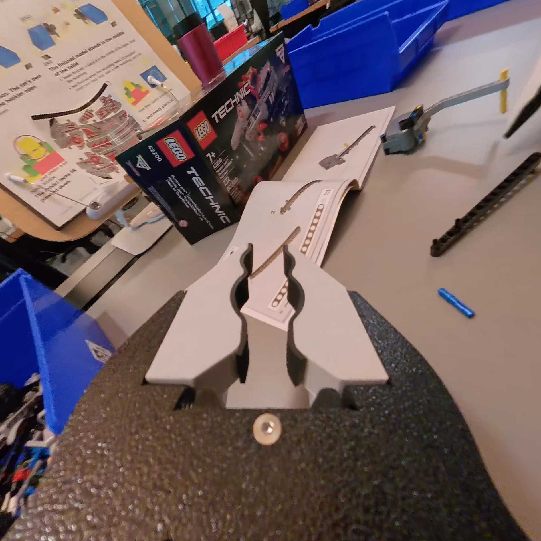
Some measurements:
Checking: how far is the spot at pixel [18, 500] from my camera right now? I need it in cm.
~18.1 cm

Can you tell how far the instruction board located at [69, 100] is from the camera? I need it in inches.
~11.9 in

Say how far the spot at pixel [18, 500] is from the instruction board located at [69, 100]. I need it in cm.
~43.1 cm

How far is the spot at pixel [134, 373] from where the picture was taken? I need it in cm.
~6.5 cm

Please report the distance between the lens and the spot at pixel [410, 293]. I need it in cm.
~17.6 cm

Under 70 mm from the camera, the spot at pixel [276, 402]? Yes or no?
no

